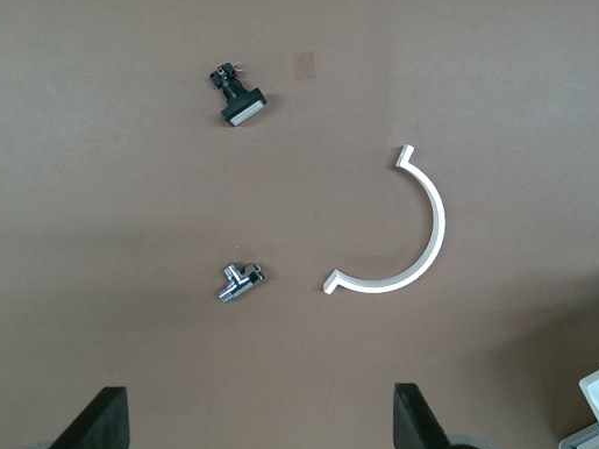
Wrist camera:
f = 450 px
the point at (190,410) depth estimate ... 57.6 cm
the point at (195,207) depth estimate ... 53.7 cm
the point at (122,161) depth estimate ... 52.9 cm
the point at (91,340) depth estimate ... 56.3 cm
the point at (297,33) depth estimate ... 50.6 cm
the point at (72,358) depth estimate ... 56.7 cm
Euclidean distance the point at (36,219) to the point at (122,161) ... 13.1 cm
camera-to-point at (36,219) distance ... 54.0 cm
